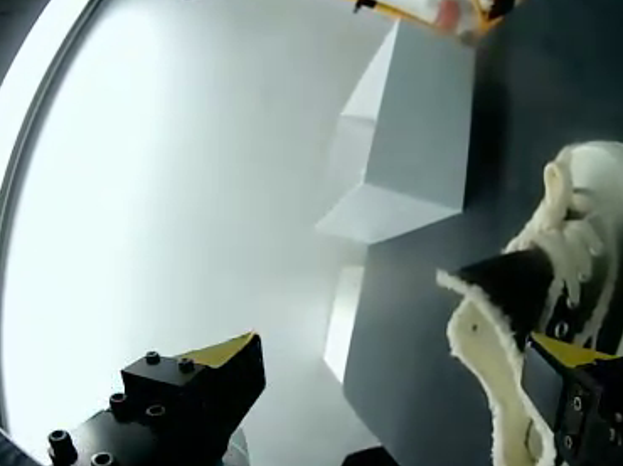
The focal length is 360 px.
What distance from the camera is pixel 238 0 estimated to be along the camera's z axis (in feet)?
5.617

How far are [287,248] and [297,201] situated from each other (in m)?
0.221

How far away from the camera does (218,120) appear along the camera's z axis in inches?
64.85

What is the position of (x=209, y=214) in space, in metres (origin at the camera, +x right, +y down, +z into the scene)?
(-0.476, -0.080, 1.606)

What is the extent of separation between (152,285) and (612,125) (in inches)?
67.34

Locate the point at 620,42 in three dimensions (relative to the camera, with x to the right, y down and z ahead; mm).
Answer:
(260, -171, 189)

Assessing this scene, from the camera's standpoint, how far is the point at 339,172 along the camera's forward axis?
0.813 metres

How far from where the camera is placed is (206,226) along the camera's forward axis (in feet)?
5.247

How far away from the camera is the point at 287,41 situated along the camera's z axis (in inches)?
67.69

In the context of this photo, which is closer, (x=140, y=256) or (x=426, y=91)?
(x=426, y=91)

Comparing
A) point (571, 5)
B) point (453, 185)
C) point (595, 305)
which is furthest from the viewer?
point (453, 185)

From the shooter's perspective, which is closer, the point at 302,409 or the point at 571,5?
the point at 571,5

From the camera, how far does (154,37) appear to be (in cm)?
165.6

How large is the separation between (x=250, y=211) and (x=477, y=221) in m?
1.325

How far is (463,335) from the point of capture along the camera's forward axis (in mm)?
220

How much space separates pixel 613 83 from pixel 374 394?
588 millimetres

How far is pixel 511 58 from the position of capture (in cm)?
37.5

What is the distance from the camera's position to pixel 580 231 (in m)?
0.158

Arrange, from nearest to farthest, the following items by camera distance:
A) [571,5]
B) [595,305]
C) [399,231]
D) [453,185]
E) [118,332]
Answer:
[595,305], [571,5], [453,185], [399,231], [118,332]

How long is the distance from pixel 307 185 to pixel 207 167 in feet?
1.594

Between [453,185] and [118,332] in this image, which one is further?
[118,332]

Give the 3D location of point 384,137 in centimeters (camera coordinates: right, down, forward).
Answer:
(9.0, -12.2, 43.4)

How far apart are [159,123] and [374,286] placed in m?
1.433
